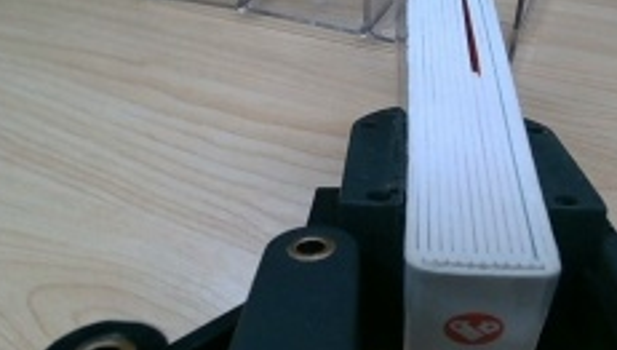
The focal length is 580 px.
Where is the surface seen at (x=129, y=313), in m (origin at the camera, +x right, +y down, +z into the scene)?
(-0.060, 0.047, 0.213)

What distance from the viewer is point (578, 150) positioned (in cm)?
24.1

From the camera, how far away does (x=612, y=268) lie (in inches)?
2.56

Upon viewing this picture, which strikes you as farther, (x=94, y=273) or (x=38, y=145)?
(x=38, y=145)

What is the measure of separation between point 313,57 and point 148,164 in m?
0.103

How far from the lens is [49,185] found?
0.262 m

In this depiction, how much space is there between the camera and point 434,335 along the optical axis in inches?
2.78

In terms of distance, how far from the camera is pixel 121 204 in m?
0.250

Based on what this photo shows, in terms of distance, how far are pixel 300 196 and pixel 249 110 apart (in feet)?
0.207

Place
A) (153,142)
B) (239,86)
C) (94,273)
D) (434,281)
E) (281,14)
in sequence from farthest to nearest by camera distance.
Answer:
(281,14) > (239,86) > (153,142) > (94,273) > (434,281)

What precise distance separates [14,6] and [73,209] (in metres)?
0.192

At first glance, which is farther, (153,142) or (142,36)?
(142,36)

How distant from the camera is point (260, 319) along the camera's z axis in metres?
0.063

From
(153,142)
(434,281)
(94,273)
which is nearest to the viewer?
(434,281)

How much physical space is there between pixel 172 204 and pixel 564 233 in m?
0.194

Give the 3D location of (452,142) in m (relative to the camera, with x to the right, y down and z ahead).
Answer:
(0.020, -0.004, 0.077)

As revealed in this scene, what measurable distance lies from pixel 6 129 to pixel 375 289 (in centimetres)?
26.1

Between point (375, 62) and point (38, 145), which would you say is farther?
point (375, 62)

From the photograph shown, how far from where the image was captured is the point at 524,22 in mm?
286

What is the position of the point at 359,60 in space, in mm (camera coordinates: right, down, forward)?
(27, -61, 305)

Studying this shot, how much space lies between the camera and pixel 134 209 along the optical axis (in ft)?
0.812

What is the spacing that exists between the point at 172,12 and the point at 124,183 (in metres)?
0.141

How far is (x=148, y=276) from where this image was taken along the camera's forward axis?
0.223 metres
